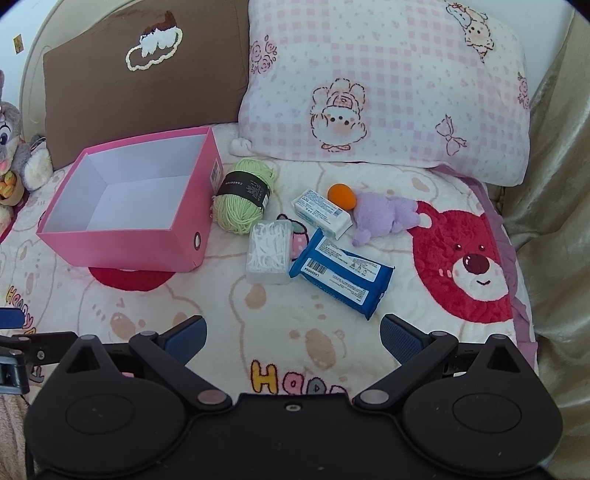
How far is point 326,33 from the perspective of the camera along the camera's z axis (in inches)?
13.60

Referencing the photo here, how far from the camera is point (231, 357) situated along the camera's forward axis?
29.5 cm

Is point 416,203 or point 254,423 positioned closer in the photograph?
point 254,423

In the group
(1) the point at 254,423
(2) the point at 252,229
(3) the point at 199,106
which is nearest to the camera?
(1) the point at 254,423

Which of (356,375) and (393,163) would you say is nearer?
(356,375)

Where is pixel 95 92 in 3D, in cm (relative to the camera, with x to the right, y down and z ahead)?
(-43.9, -36.2, 40.9)

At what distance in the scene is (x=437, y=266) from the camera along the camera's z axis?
344 mm

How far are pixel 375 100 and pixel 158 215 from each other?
40.2cm

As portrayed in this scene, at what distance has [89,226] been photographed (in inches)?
15.76

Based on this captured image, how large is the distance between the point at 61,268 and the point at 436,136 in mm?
698

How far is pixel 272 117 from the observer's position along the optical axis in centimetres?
41.6

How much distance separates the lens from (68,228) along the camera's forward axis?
13.82 inches

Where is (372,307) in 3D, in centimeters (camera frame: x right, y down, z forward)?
(9.3, 6.0, 31.3)

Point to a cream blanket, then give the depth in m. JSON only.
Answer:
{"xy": [229, 303], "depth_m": 0.332}

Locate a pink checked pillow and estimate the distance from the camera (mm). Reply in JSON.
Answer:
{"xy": [387, 85], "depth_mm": 376}

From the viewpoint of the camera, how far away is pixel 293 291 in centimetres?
33.9

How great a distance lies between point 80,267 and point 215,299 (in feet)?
0.861

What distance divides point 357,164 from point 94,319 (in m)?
0.490

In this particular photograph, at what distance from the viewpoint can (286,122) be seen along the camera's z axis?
41.7 cm

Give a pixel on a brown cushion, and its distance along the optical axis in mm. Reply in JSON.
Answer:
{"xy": [148, 92], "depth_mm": 425}
